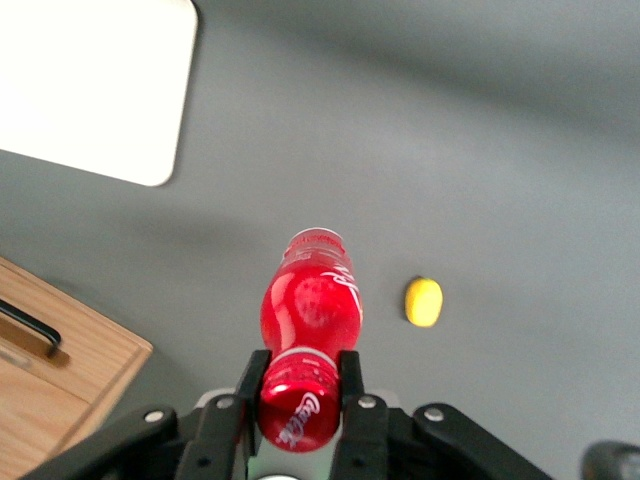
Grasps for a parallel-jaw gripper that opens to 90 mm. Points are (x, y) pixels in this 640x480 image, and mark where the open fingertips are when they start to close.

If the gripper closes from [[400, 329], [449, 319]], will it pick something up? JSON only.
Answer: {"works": false, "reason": "slips"}

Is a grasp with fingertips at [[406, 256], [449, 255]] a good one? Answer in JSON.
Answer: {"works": false, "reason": "misses"}

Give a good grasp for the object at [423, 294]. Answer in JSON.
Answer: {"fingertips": [[398, 301], [443, 298]]}

